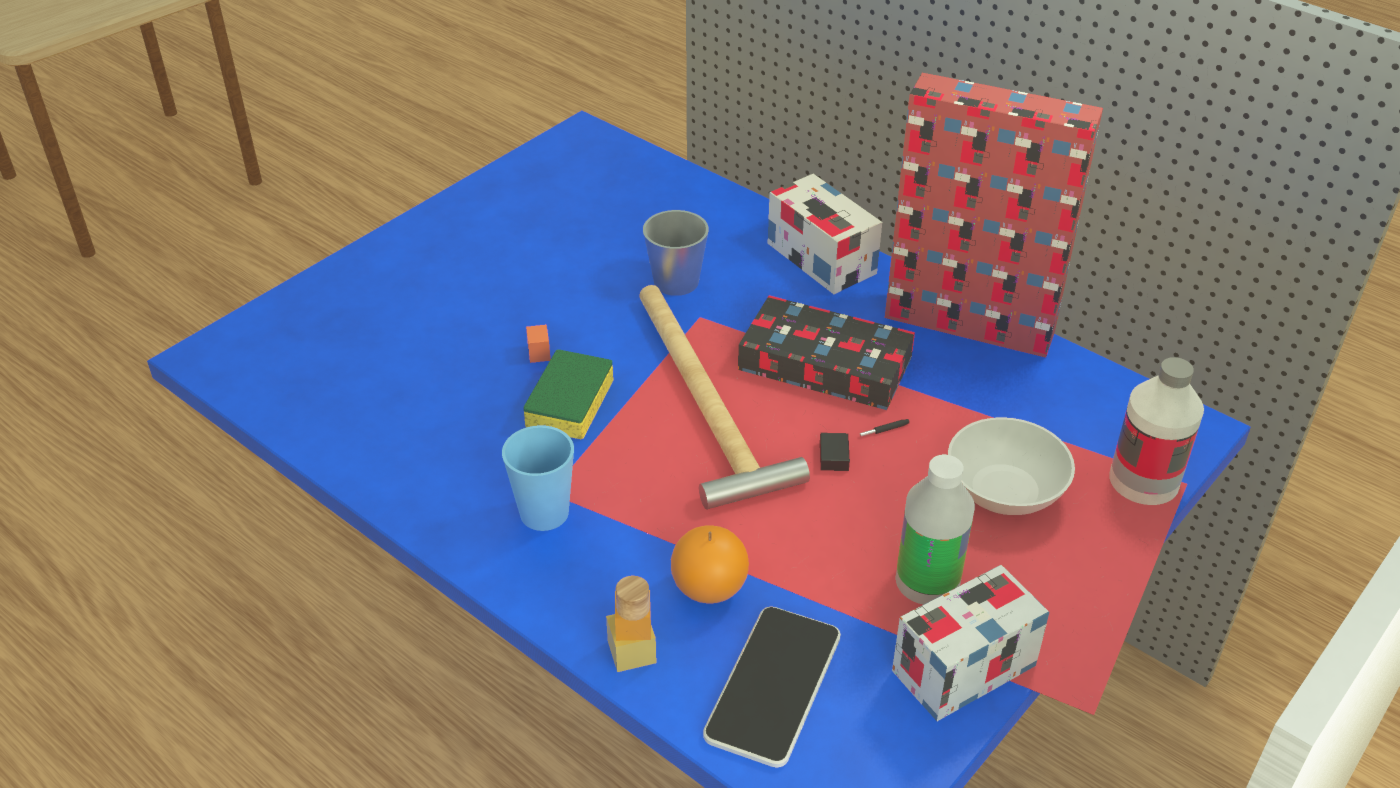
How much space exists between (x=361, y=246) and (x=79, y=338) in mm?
1214

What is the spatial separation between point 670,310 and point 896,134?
0.511m

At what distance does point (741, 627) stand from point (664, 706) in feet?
0.368

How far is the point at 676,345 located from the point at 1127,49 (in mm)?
628

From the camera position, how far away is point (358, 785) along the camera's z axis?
201.0 centimetres

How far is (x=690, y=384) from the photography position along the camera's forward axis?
1560mm

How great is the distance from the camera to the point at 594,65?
3.486 metres

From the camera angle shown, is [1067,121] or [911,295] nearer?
[1067,121]

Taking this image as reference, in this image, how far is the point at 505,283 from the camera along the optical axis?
5.648 feet

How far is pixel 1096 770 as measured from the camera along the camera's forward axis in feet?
6.657

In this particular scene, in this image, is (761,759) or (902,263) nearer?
(761,759)

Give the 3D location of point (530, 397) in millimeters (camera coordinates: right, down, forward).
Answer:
(-179, 4, 1528)

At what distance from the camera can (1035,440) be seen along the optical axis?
148.0 centimetres

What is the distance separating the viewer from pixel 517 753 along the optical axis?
204.9 centimetres

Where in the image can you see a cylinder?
(632, 598)

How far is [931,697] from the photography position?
4.109 ft

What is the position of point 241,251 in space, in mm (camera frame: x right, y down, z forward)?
(-929, -289, 2929)

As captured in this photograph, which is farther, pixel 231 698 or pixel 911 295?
pixel 231 698
